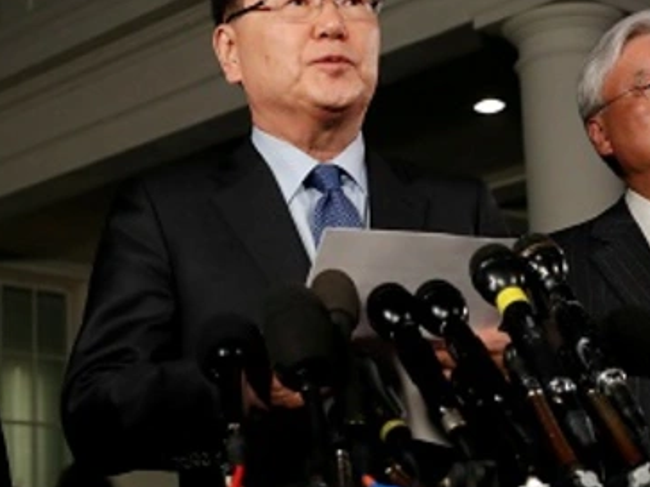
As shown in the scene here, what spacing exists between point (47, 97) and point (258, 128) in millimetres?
7102

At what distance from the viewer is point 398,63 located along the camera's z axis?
7.32 metres

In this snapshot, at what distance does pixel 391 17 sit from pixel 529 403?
5.81 metres

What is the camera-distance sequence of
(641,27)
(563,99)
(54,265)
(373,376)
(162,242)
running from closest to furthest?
(373,376)
(162,242)
(641,27)
(563,99)
(54,265)

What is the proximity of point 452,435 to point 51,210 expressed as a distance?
28.3 ft

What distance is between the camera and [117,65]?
8.57 metres

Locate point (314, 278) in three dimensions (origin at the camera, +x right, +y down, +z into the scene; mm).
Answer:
(-10, 33, 1565)

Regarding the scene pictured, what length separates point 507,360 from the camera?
1.52 meters

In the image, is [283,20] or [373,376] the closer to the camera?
[373,376]

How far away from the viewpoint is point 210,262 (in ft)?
6.43

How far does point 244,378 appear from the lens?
1.56 meters

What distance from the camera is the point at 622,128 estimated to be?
2.64m

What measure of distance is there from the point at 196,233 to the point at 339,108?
9.0 inches

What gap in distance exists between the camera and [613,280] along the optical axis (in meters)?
2.55

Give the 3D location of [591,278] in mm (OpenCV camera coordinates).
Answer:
(410, 55, 2589)

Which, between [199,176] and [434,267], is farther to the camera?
[199,176]

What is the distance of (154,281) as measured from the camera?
1958 millimetres

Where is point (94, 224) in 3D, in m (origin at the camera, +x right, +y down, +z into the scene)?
(-1.47, -0.12, 10.44)

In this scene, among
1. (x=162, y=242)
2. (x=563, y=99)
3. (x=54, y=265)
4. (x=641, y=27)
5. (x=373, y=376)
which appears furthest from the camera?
(x=54, y=265)

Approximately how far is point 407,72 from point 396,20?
14.2 inches

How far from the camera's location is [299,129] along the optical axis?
2034mm

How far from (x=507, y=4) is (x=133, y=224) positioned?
491cm

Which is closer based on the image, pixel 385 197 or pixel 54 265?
pixel 385 197
